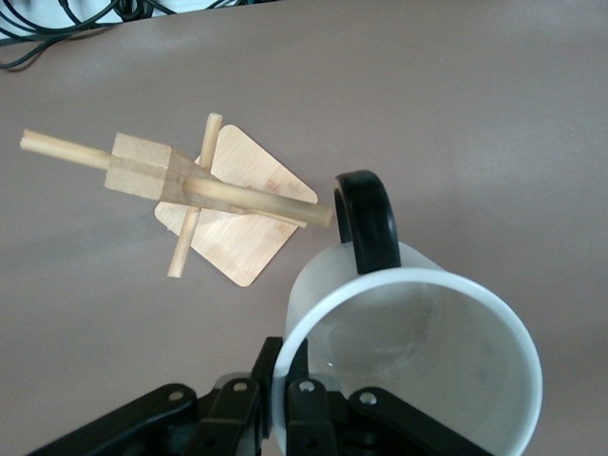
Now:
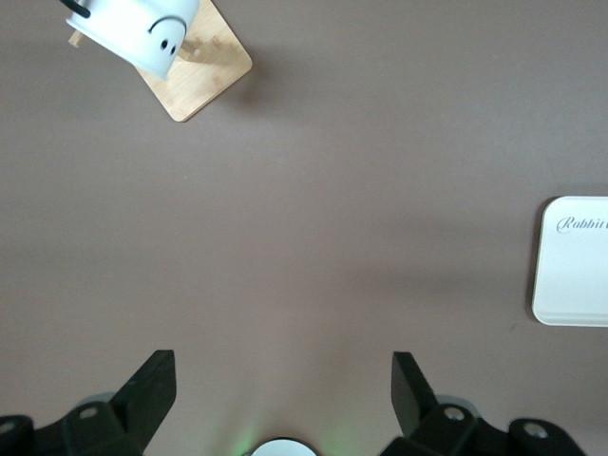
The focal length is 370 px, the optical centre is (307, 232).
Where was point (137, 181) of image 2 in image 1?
[207, 370]
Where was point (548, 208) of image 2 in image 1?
out of view
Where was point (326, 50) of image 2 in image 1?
[395, 164]
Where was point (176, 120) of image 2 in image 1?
[242, 285]
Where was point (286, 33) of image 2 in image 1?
[347, 157]
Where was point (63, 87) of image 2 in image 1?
[91, 282]
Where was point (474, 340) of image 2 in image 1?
out of view
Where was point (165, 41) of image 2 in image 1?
moved
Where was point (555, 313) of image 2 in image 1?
out of view
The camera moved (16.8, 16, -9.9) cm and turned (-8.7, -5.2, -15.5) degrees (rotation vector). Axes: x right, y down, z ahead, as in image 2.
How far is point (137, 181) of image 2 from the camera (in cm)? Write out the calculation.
Match in image 1: (207, 370)
Lens distortion: small
Without the rotation = (207, 370) rotated by (8.7, 5.2, 15.5) degrees = (221, 282)
Disparity in y = 282 − 181 = 101 px
Pixels from centre = 282 − 232 = 50 px
Depth = (focal length × move down − pixels from centre × move ahead) / disparity = (370 × 16 − 50 × (-9.9)) / 101 = (5920 − (-495)) / 101 = 6415 / 101 = 63.5 cm
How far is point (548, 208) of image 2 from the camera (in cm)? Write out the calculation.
Match in image 1: out of view, so can't triangulate
Depth by eye ≈ 59.5 cm
